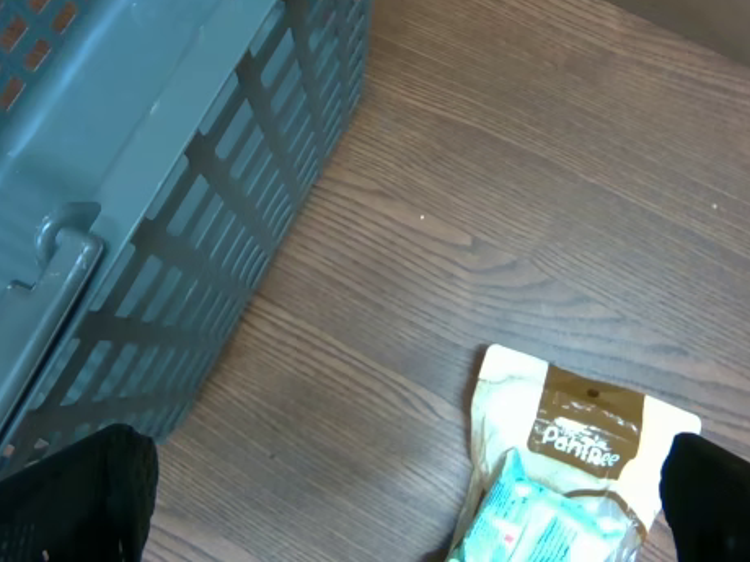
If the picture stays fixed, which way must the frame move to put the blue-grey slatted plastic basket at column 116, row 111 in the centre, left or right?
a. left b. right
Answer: a
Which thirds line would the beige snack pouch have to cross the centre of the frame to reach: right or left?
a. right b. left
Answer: b
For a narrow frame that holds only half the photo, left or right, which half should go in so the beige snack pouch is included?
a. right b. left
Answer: a
